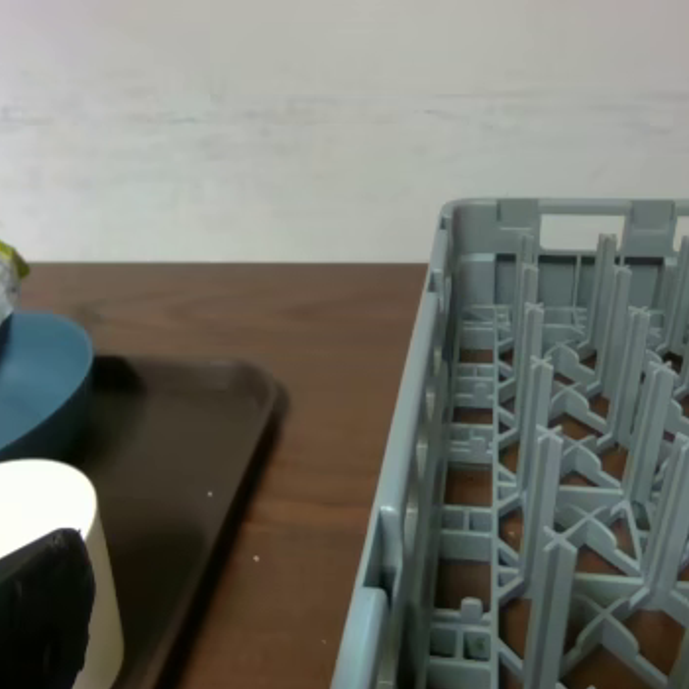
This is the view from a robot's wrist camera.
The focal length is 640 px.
Question: Work out how far left or right the brown serving tray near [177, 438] is from the claw. Use millimeters.
Answer: 134 millimetres to the left, more or less.

Question: What's the lateral misalignment of the cup near [16, 499] relative to the jaws, in millimeters?
Answer: About 144 millimetres to the left.

Question: The cup near [16, 499] — how far ahead of the fingertips along the approach axis, in millimeters?
Answer: That'd be 122 millimetres.

Question: Distance from the jaw tips to the brown serving tray along the approach axis, in millimeters?
Answer: 260 millimetres more.

